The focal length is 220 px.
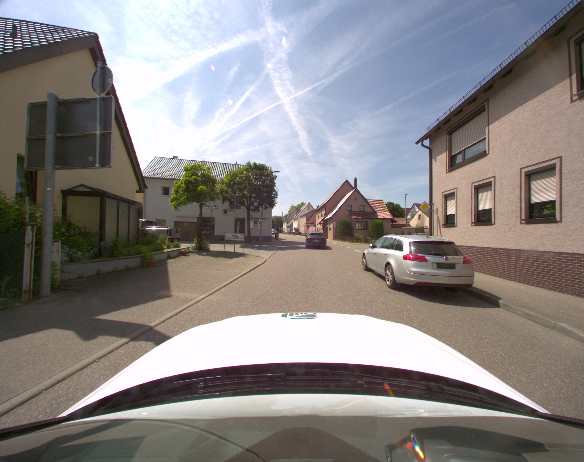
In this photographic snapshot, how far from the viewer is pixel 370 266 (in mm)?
8238

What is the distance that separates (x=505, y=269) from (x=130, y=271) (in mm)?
11914

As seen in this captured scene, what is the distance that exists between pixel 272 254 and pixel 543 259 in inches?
489

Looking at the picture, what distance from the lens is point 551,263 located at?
5.43 metres

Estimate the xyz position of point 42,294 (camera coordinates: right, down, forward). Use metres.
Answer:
(-5.29, 1.33, 4.57)

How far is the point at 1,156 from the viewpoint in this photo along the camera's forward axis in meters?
5.33

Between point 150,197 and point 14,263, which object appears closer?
point 14,263

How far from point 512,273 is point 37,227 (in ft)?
41.5

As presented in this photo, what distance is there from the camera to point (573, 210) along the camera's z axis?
505 centimetres

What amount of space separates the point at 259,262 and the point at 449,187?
9165 mm

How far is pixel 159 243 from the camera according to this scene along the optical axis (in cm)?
1040

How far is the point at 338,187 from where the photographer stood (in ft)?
147

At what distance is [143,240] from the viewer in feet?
35.9

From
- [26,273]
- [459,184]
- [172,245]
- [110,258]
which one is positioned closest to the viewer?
[26,273]

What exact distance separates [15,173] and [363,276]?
10.1 metres

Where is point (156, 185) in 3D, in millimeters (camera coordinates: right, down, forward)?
(-14575, -4482, 22735)

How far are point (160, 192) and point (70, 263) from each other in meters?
19.6

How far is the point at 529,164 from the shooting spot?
6.04 m

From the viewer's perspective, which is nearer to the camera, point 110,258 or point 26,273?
point 26,273

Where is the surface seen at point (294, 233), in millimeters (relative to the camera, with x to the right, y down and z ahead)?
(-549, 1228, 67656)

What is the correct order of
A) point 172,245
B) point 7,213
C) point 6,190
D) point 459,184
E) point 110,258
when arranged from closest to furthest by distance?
1. point 7,213
2. point 6,190
3. point 110,258
4. point 459,184
5. point 172,245

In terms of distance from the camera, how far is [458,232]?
8815 mm
